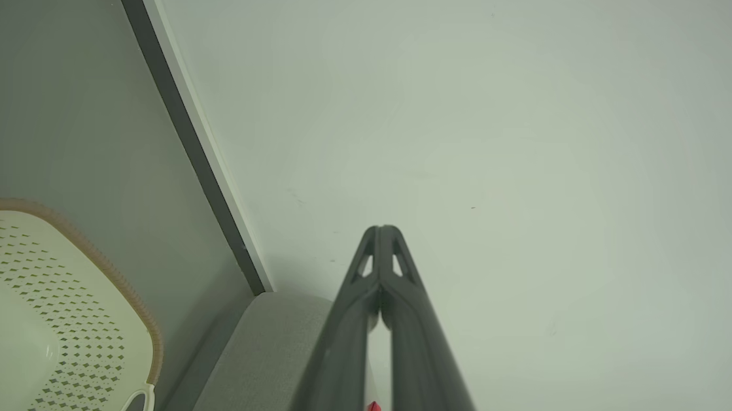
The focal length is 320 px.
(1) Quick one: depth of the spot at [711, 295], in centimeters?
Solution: roughly 71 cm
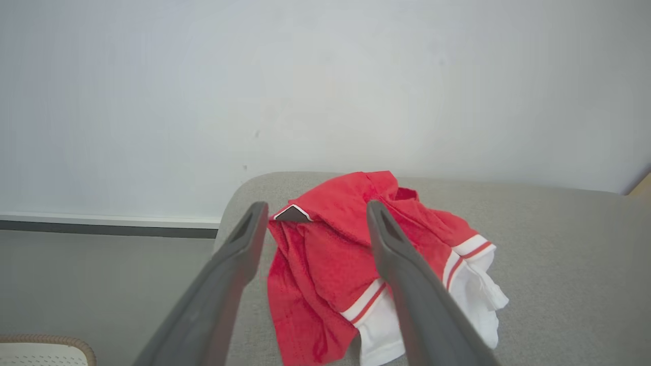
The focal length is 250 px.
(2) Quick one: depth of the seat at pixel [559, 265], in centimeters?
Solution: roughly 32 cm
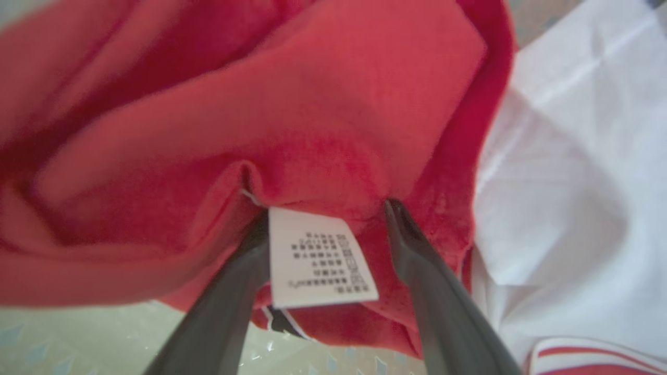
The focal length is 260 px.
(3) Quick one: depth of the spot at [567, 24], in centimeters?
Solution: roughly 9 cm
